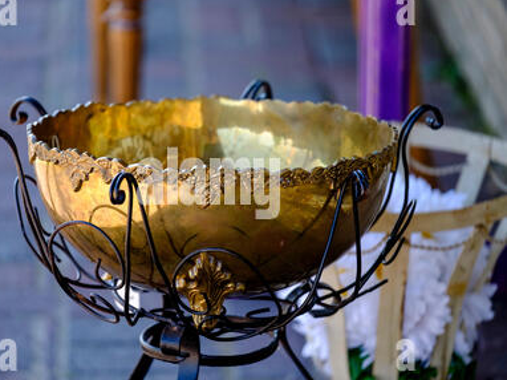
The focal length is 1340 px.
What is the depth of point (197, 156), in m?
1.37
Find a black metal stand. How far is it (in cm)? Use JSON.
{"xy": [175, 311], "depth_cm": 120.6}
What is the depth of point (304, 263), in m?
1.14
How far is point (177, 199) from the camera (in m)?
1.08
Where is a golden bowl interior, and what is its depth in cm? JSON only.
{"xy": [217, 132], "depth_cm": 136.8}
